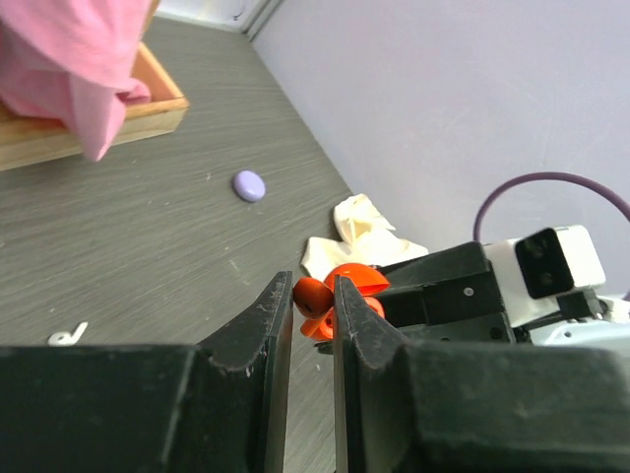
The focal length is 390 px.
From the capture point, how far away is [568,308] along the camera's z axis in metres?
0.243

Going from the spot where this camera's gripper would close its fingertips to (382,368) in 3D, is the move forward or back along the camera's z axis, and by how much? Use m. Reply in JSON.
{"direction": "back", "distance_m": 0.108}

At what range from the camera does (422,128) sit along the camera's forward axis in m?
0.744

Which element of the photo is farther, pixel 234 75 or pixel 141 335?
pixel 234 75

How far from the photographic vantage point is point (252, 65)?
0.781m

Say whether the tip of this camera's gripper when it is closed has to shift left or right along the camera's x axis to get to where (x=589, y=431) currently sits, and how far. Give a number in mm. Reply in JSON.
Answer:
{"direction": "right", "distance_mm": 24}

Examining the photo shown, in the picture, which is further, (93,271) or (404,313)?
(93,271)

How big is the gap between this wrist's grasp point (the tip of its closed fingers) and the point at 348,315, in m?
0.051

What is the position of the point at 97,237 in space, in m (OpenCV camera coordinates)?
(-0.220, 0.000, 0.388)

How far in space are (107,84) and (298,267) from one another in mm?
359

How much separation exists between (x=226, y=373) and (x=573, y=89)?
0.750 meters

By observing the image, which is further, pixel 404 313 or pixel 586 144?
pixel 586 144

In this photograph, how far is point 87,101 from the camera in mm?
274

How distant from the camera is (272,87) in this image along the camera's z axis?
792 mm

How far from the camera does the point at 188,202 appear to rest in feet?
1.609

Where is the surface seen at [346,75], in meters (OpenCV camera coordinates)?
(0.063, -0.333, 0.789)

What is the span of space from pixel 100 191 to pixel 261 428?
424 millimetres

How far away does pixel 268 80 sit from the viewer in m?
0.793

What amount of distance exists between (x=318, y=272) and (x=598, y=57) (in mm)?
540

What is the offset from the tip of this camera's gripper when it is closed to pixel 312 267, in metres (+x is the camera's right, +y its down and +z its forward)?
(-0.002, 0.027, 0.428)

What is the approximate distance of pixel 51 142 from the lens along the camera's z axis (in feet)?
1.214

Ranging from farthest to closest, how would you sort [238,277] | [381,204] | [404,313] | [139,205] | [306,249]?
[381,204] → [306,249] → [238,277] → [139,205] → [404,313]

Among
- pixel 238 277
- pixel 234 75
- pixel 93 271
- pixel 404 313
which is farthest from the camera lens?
pixel 234 75

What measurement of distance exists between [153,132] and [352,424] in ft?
1.666

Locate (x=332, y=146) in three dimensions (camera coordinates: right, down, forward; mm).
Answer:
(37, -202, 849)

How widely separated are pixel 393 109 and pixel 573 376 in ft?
2.582

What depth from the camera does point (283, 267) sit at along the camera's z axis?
21.67 inches
